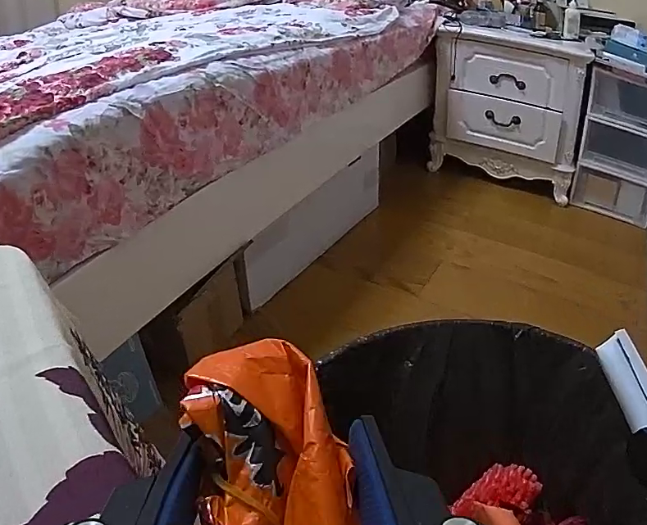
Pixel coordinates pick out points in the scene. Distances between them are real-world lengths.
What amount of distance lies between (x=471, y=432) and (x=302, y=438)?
243 mm

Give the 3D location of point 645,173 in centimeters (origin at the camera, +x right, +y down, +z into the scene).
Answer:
(112.2, -33.4, 147.2)

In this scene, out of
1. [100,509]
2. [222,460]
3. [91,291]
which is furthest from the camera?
[91,291]

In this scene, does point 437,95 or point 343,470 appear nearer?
point 343,470

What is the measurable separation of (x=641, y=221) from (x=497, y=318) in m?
0.858

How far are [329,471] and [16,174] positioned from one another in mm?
578

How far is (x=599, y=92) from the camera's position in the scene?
56.64 inches

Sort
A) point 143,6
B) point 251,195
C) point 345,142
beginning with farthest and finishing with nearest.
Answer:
point 143,6 → point 345,142 → point 251,195

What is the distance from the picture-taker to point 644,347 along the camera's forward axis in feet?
3.513

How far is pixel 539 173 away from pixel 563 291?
0.560 metres

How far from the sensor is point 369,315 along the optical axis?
1187mm

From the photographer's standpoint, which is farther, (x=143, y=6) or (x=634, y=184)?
(x=143, y=6)

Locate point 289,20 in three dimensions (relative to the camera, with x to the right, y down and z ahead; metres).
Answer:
(-0.070, -0.603, 1.144)

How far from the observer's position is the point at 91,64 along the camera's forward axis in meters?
0.733

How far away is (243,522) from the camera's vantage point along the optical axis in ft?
0.295

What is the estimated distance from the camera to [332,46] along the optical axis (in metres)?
1.086

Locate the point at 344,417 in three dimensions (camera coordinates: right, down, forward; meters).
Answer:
(0.014, 0.094, 0.296)

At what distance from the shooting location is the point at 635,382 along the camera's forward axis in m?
0.144

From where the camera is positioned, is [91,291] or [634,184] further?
[634,184]

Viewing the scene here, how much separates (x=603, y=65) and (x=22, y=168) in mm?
1625

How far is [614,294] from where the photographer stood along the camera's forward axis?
124.4 centimetres

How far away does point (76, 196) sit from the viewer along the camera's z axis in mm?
608

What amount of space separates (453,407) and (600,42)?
5.425ft
